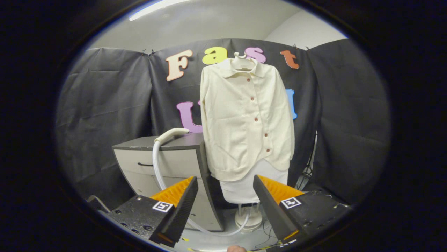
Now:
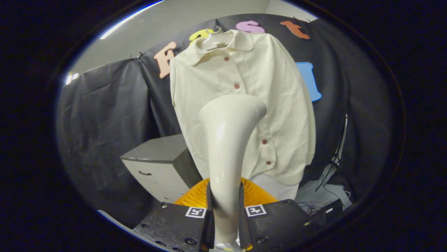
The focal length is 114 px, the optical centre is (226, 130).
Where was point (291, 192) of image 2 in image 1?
[283, 178]
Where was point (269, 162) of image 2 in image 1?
[268, 150]
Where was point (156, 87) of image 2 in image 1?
[159, 88]
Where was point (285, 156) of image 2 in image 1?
[278, 146]
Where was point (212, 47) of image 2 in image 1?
[239, 68]
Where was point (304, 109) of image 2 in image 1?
[288, 117]
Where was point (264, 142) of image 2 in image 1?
[265, 135]
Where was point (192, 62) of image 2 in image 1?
[225, 75]
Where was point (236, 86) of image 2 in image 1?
[252, 98]
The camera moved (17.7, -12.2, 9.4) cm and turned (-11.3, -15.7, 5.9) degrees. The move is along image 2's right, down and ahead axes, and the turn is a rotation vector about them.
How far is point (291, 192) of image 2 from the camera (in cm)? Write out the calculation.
In image 1: (283, 178)
Lens distortion: too large to triangulate
Depth by eye ~ 32.0 cm
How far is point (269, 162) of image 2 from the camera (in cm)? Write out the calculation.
In image 1: (268, 150)
Lens distortion: too large to triangulate
Depth by eye ~ 30.9 cm
